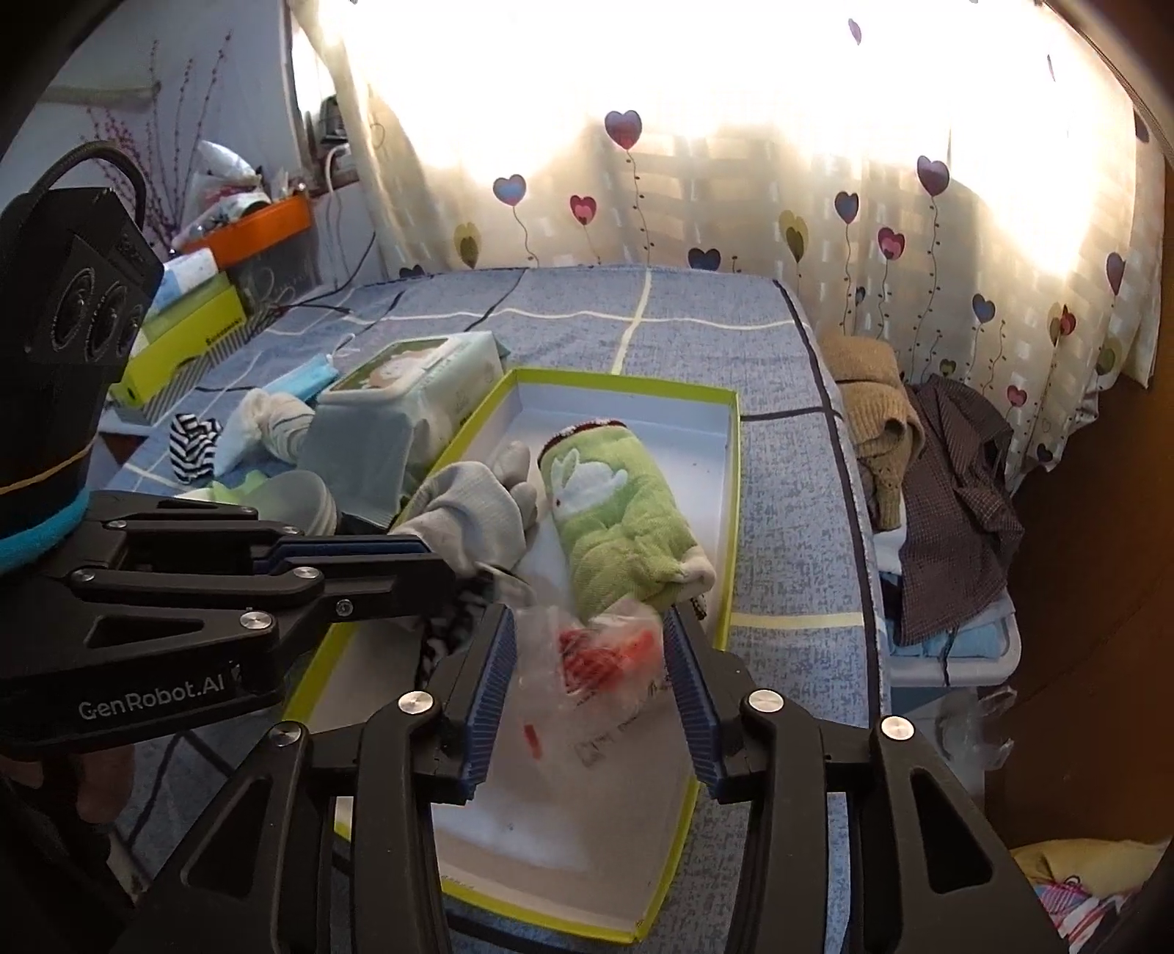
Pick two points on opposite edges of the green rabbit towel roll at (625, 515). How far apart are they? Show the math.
Physical size ~ 5.5 cm
Opposite edges: (559, 534), (675, 502)
Size in the image = sqrt((675 - 559)**2 + (534 - 502)**2) = 120 px
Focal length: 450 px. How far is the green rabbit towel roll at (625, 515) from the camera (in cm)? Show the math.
Distance from the camera = focal length * physical size / size in the image = 450 * 5.5 / 120 = 20.6 cm
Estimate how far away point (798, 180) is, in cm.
44.1
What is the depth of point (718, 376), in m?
0.335
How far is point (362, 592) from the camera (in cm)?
10.7
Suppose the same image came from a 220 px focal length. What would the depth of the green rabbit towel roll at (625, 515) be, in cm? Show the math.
Distance from the camera = focal length * physical size / size in the image = 220 * 5.5 / 120 = 10.1 cm
